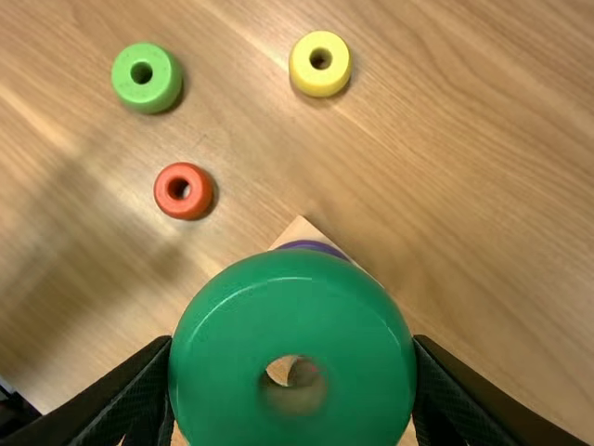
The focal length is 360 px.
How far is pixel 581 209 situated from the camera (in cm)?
28.0

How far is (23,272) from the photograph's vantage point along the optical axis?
293 mm

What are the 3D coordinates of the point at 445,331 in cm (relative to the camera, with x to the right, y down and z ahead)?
(12.1, 8.4, 28.1)

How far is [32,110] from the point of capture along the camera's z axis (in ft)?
0.976

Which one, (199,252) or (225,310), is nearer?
(225,310)

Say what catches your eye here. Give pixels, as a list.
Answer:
- dark green ring [223, 343]
- orange ring [169, 198]
- light green ring [154, 95]
- yellow ring [321, 84]

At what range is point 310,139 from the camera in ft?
0.950

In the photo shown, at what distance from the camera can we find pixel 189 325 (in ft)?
0.263

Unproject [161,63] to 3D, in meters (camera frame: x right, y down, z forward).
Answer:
(-0.099, -0.124, 0.275)

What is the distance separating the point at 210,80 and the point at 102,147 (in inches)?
4.11

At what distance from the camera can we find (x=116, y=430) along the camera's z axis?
0.066m

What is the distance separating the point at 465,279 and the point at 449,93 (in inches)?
5.84

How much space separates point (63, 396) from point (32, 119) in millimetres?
229

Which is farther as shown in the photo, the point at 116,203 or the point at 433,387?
the point at 116,203

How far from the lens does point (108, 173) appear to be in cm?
29.4

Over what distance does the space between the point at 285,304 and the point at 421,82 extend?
0.270m

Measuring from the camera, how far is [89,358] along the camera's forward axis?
0.288 meters
